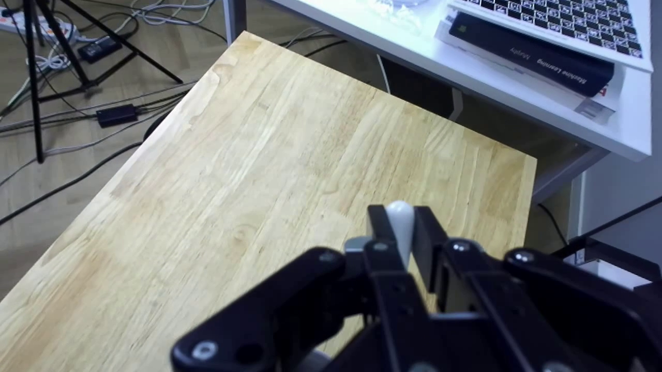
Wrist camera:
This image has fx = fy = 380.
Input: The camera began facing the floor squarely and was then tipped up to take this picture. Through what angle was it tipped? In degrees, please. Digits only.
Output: 30
